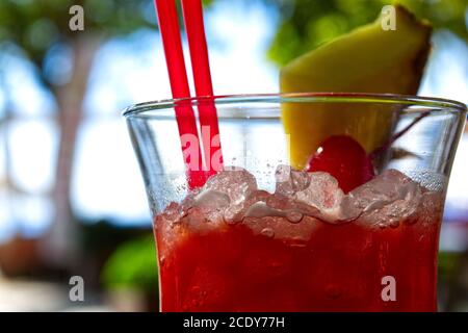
In three-dimensional space, how far apart are the ice cube seen at (313,194) and the red liquid seen at (300,269)? 18 millimetres
What depth does the camera see the red liquid at? 262 millimetres
